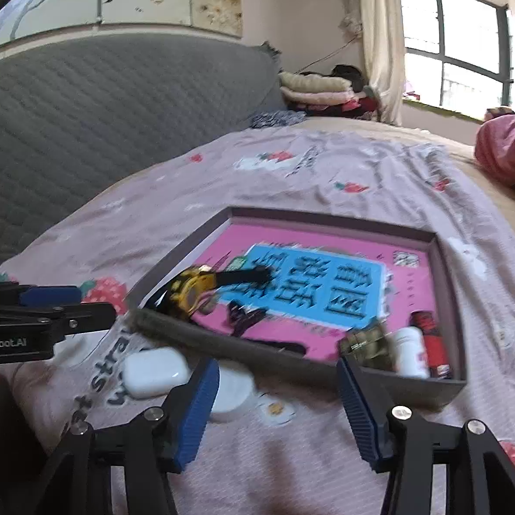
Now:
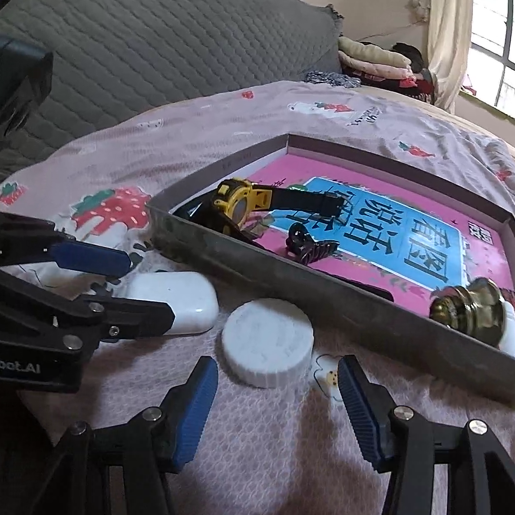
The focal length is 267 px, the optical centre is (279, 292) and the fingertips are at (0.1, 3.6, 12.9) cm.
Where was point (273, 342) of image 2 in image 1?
[225, 390]
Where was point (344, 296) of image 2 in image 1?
[269, 355]
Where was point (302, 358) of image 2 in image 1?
[244, 399]
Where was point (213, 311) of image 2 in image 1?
[185, 374]
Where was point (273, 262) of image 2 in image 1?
[216, 339]
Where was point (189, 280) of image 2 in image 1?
[165, 354]
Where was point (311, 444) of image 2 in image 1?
[270, 458]
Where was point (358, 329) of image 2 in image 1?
[287, 372]
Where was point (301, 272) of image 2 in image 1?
[235, 344]
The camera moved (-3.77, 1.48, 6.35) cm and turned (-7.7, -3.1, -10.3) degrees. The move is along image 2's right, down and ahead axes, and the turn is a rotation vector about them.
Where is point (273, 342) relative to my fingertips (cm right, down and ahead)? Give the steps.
Same point in image 1: (225, 390)
Lens distortion: too large to triangulate
Estimated depth ≈ 13.7 cm
Right of the camera = (x - centre x) · depth / focal length = (273 - 279) · 13.7 / 267 = -0.3 cm
Down from the camera = (y - centre y) · depth / focal length = (342 - 292) · 13.7 / 267 = 2.6 cm
Offset = (right, down, depth) - fingertips = (-0.3, 2.6, 13.7) - (0.1, 3.6, 12.9) = (-0.4, -1.0, 0.8) cm
Would the fingertips close on that exact spot? maybe
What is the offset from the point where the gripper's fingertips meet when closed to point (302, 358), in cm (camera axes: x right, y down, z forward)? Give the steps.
Same point in image 1: (244, 399)
Lens distortion: too large to triangulate
Estimated depth ≈ 13.2 cm
Right of the camera = (x - centre x) · depth / focal length = (302 - 279) · 13.2 / 267 = 1.1 cm
Down from the camera = (y - centre y) · depth / focal length = (358 - 292) · 13.2 / 267 = 3.3 cm
Offset = (right, down, depth) - fingertips = (1.1, 3.3, 13.2) - (0.1, 3.6, 12.9) = (1.0, -0.3, 0.3) cm
Would the fingertips close on that exact spot? yes
